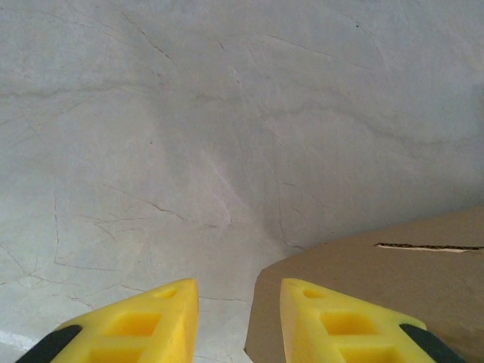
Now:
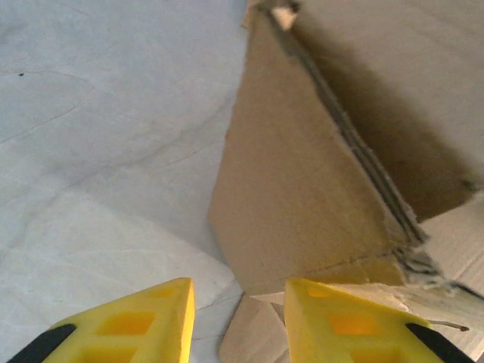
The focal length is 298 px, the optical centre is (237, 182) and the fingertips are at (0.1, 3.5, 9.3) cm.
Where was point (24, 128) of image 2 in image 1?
[338, 56]
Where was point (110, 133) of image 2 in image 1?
[372, 100]
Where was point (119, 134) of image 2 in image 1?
[375, 105]
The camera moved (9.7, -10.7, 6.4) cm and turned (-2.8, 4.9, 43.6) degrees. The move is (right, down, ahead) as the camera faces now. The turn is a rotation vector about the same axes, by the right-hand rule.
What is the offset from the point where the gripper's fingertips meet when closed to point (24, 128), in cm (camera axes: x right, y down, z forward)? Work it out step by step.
Same point in image 1: (338, 56)
Lens distortion: small
Corrected for the turn = (338, 56) rotated by (2.8, -4.9, -43.6) degrees = (194, 14)
Shift in x = 194 - 24 = 170 px
Pixels from centre = 194 - 237 = -43 px
Depth = (focal length * move right - pixels from centre * move ahead) / shift = (298 * 9.7 - (-43) * 6.4) / 170 = (2890.6 - (-275.2)) / 170 = 3165.8 / 170 = 18.6 cm
Right of the camera ≈ -13.5 cm
Down from the camera ≈ -3.4 cm
Offset = (right, down, depth) - fingertips = (-13.5, -3.4, 18.6) - (0.1, 3.5, 9.3) = (-13.6, -6.9, 9.3) cm
Between the fingers? no
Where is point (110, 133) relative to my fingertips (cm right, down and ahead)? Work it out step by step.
Same point in image 1: (372, 100)
Lens distortion: small
Corrected for the turn = (372, 100) rotated by (2.8, -4.9, -43.6) degrees = (250, 26)
Shift in x = 250 - 110 = 140 px
Pixels from centre = 250 - 237 = 13 px
Depth = (focal length * move right - pixels from centre * move ahead) / shift = (298 * 9.7 - 13 * 6.4) / 140 = (2890.6 - 83.2) / 140 = 2807.4 / 140 = 20.1 cm
Right of the camera = (x - centre x) * depth / focal length = (110 - 237) * 20.1 / 298 = -8.6 cm
Down from the camera = (y - centre y) * depth / focal length = (133 - 182) * 20.1 / 298 = -3.3 cm
Offset = (right, down, depth) - fingertips = (-8.6, -3.3, 20.1) - (0.1, 3.5, 9.3) = (-8.7, -6.8, 10.8) cm
Between the fingers? no
